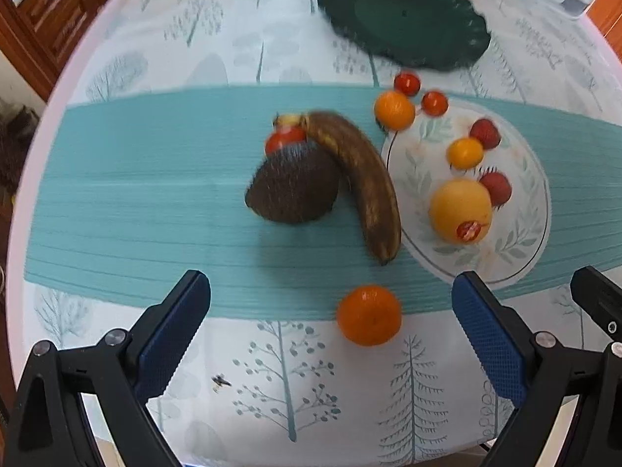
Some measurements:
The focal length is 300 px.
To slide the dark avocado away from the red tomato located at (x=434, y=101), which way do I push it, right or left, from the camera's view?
left
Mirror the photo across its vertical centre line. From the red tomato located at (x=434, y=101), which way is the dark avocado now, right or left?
right
